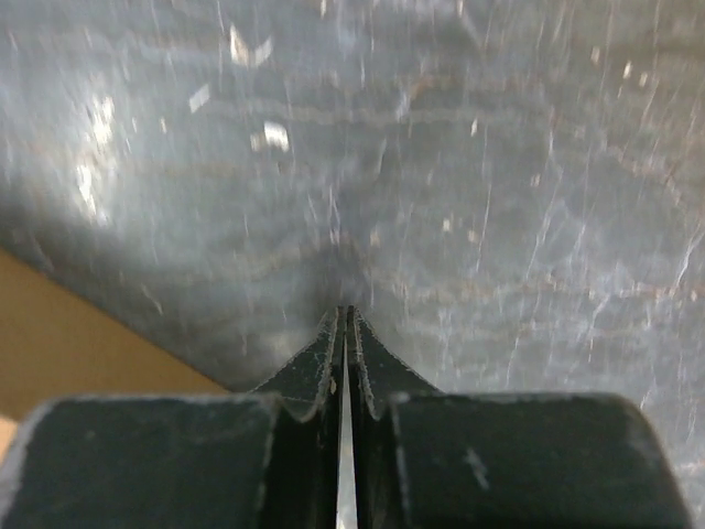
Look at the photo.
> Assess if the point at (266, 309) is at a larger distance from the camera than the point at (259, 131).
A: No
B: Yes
B
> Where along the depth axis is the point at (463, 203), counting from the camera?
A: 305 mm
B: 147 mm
B
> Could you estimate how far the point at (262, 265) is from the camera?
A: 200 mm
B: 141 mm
B
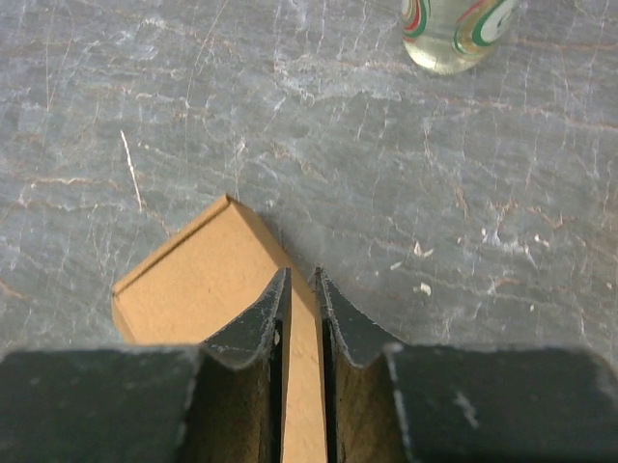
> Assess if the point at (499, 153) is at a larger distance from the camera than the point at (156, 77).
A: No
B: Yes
A
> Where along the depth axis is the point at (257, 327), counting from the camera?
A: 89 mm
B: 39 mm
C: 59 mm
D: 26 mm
A
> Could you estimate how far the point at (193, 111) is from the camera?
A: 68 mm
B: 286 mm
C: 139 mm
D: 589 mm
B
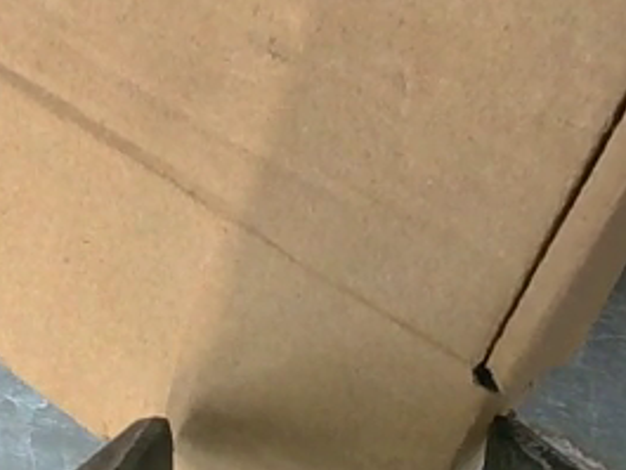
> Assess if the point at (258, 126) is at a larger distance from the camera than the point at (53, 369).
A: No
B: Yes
A
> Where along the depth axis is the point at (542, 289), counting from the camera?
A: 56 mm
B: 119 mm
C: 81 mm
B
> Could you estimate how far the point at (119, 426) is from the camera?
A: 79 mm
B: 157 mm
B
